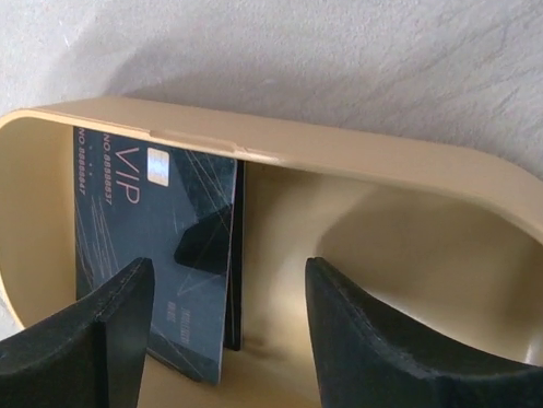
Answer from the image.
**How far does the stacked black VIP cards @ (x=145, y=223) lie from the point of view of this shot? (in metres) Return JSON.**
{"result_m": 0.155}

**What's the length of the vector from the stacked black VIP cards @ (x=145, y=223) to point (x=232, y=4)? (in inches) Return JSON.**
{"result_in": 2.9}

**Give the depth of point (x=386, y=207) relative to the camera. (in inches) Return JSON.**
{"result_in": 5.5}

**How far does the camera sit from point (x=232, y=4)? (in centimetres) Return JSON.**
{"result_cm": 14.5}

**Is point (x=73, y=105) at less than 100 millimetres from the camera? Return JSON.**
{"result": false}

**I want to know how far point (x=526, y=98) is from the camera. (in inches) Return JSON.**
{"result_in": 4.7}

